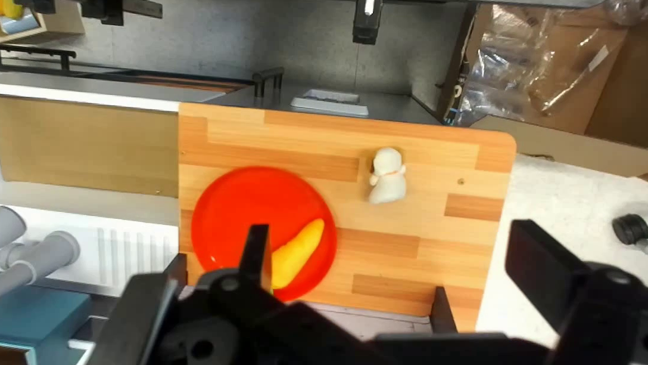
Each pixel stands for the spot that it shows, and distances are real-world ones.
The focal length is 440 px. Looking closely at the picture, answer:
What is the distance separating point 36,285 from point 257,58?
67.9 cm

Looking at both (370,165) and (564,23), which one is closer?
(370,165)

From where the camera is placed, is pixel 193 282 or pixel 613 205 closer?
pixel 193 282

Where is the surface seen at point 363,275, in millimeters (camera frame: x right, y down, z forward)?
(51, 120, 559)

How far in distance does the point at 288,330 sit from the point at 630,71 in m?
1.074

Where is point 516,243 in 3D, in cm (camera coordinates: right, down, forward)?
(6.9, 2.2, 15.7)

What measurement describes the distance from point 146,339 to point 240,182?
1.495 ft

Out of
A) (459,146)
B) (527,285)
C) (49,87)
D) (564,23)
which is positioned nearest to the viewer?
(527,285)

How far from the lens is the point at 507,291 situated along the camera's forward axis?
3.544ft

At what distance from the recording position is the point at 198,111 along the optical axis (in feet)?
1.722

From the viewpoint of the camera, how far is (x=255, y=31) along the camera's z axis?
3.417ft

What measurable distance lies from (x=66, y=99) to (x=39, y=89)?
0.051 m

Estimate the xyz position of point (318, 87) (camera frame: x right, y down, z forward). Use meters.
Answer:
(-0.014, -0.229, 1.065)

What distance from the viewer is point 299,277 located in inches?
21.73

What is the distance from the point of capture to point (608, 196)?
1.045 meters

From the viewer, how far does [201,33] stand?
1057mm

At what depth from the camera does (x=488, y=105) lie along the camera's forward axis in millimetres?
907

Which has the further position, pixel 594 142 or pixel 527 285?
pixel 594 142

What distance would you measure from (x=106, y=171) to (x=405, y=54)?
0.690 metres

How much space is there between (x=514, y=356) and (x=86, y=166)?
704 mm

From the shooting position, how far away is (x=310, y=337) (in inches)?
3.42

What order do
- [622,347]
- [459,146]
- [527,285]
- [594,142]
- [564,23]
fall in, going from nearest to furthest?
[622,347]
[527,285]
[459,146]
[594,142]
[564,23]

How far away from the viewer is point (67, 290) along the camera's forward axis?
0.618 m
